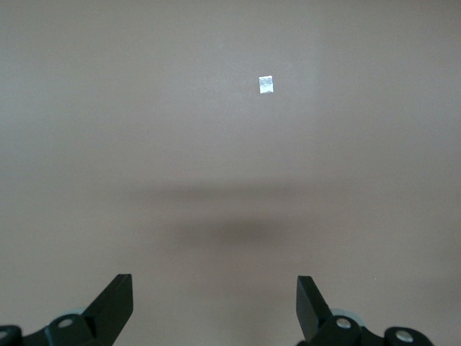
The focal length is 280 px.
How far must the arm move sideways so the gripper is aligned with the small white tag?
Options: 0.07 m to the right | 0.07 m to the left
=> 0.07 m to the right
